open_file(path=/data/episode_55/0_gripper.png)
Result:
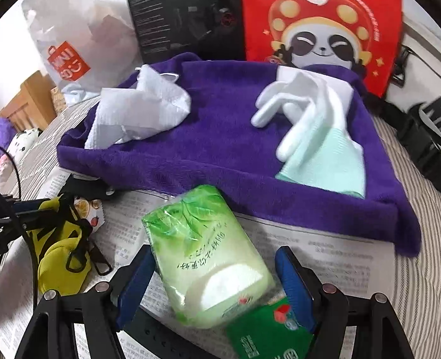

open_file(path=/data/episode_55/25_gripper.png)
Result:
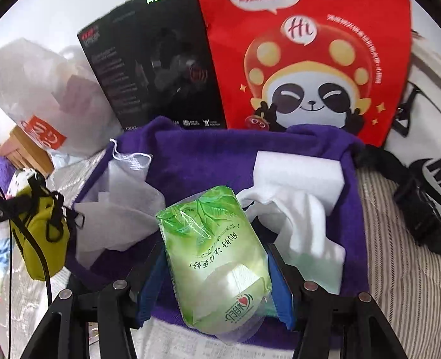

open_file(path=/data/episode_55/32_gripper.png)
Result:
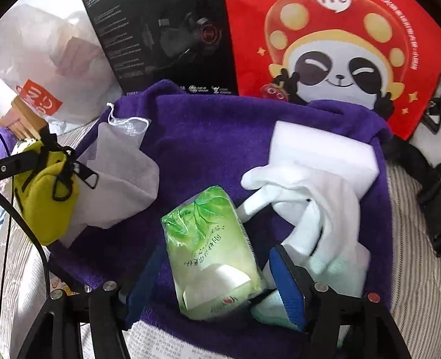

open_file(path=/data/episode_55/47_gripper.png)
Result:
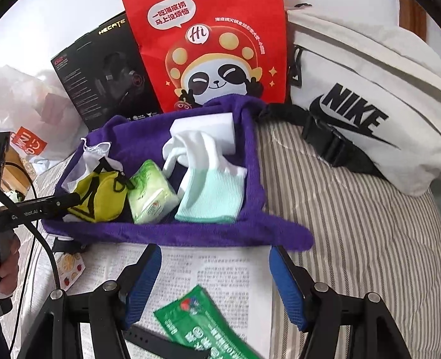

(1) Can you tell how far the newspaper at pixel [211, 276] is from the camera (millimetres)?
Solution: 168
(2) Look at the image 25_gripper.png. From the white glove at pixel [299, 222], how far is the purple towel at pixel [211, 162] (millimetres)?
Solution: 148
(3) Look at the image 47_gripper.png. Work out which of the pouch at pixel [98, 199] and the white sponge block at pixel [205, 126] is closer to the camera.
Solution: pouch
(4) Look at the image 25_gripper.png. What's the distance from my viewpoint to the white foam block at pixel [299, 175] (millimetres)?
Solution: 153
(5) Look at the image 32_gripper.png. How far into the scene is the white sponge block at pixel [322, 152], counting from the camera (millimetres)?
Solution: 115
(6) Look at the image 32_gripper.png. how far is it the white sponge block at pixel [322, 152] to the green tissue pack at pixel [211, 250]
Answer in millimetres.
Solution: 95
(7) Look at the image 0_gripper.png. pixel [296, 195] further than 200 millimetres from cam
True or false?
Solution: false
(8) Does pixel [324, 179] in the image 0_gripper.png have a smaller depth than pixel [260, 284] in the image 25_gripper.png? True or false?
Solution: false
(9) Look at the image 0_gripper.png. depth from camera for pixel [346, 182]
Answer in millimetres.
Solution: 125
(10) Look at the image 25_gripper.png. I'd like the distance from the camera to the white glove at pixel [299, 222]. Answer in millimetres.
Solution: 122
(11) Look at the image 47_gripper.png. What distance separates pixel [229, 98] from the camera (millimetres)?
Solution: 276
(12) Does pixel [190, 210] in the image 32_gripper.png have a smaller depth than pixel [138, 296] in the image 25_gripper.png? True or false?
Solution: false
